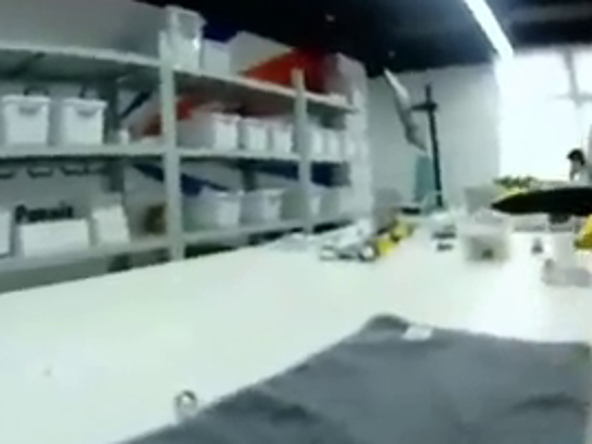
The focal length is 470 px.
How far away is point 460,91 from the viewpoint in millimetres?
5659

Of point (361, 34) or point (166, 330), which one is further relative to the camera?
point (361, 34)

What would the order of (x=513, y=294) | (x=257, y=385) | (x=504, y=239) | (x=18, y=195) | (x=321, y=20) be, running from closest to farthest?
(x=257, y=385) < (x=513, y=294) < (x=504, y=239) < (x=18, y=195) < (x=321, y=20)

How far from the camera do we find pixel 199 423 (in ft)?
1.244

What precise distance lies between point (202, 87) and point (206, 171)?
2.632 feet

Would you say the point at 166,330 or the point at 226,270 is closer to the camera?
the point at 166,330

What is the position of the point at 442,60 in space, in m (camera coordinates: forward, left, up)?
(5.618, -1.983, 2.051)

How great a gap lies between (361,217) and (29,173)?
3.644 metres

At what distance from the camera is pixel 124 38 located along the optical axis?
3254 millimetres

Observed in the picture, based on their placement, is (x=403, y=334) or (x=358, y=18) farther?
(x=358, y=18)

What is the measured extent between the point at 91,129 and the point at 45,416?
2.211m

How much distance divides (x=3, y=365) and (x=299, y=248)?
45.03 inches

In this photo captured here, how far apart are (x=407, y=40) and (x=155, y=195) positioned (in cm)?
364.8

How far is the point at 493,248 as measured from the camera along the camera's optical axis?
4.035ft

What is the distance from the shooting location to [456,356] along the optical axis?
20.71 inches

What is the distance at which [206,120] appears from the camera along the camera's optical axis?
3.163 m

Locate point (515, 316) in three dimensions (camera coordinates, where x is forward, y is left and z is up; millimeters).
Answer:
(681, -360, -139)

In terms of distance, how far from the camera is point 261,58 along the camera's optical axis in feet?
14.998

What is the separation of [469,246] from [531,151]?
4687mm

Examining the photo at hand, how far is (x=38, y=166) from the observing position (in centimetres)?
260.9

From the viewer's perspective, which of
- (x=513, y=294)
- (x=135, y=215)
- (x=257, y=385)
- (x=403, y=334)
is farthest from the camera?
(x=135, y=215)

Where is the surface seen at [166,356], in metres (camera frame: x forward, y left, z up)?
(0.562, 0.161, -0.172)

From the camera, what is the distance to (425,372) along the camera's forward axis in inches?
19.16
